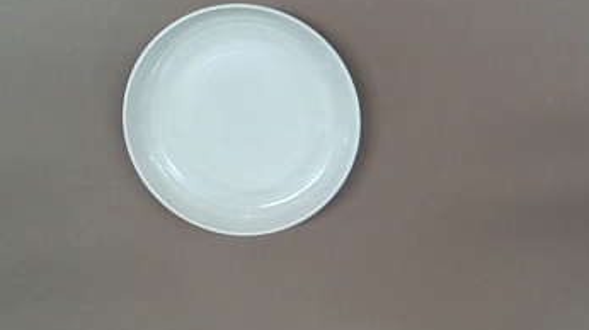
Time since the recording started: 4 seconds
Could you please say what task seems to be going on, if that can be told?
No clear task visible

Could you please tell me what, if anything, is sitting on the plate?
Nothing, it's empty

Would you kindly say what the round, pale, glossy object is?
A plate

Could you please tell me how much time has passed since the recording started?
4 seconds have passed since the recording started.

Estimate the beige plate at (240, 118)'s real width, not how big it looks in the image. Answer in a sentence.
Measured across, the beige plate at (240, 118) comes to 200 mm.

